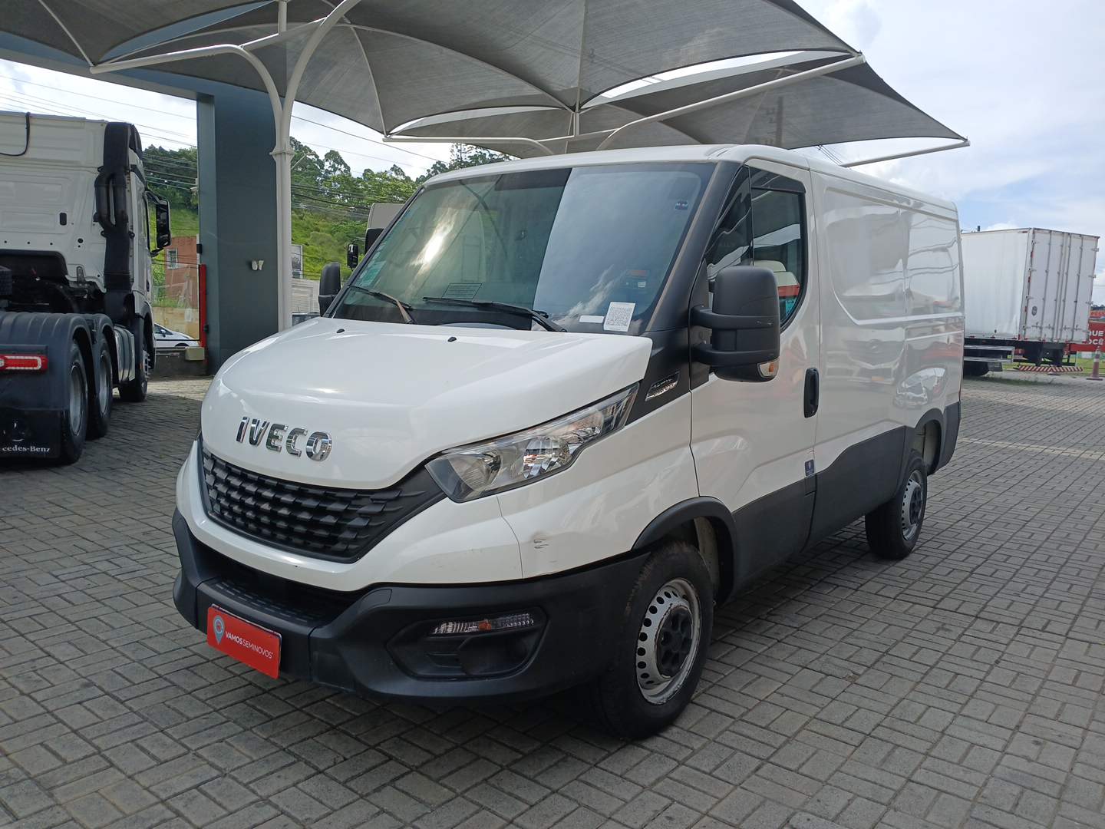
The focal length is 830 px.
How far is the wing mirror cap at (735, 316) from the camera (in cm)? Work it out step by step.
Opposite edges: (735, 266), (735, 381)
True span ≈ 36.8 cm
Span in pixels = 381 - 266 = 115 px
Distance from the camera = focal length · true span / span in pixels = 830 · 36.8 / 115 = 265.6 cm
